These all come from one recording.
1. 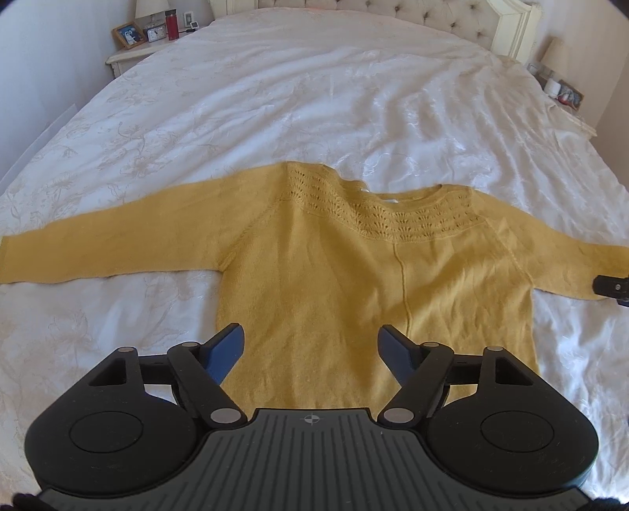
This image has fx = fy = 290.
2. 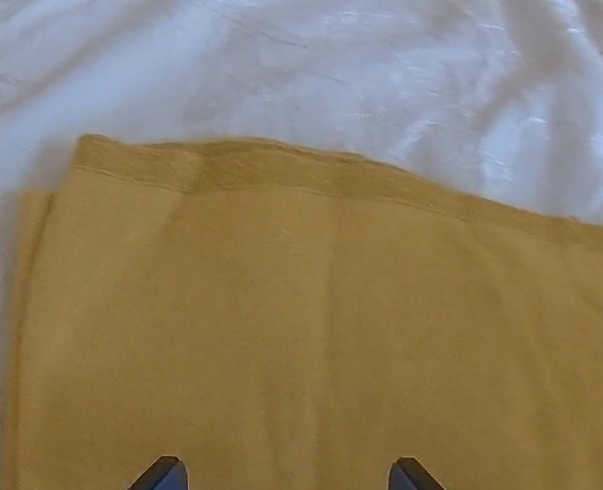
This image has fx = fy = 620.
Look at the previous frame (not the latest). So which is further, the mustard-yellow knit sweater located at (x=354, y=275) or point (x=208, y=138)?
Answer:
point (x=208, y=138)
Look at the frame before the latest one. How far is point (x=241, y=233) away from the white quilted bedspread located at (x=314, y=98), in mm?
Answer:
352 millimetres
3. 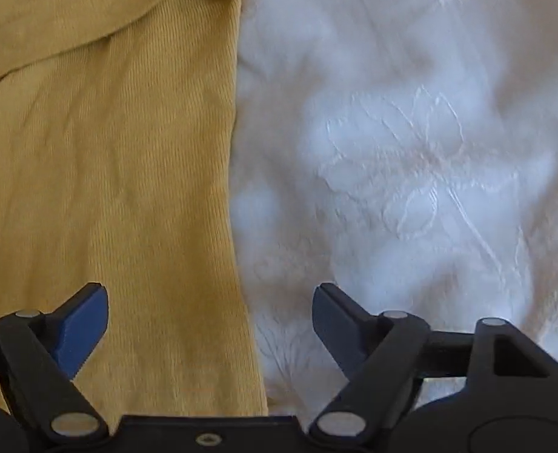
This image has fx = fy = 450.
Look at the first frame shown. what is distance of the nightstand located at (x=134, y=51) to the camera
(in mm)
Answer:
954 millimetres
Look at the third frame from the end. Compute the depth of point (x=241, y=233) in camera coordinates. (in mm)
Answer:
324 millimetres
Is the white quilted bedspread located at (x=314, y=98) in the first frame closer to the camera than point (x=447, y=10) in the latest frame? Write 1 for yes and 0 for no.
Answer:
0
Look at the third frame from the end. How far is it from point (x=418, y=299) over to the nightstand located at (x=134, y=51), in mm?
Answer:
1626 millimetres
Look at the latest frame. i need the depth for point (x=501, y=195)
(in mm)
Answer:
146 millimetres
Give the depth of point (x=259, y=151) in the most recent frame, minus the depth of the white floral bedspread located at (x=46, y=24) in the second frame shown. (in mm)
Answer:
-108 millimetres
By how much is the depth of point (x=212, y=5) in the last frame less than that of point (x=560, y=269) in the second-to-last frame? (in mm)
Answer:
35 millimetres
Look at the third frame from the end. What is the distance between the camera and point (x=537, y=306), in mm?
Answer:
299 millimetres
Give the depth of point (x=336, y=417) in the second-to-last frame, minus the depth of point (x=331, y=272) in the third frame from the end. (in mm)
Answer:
-126 millimetres
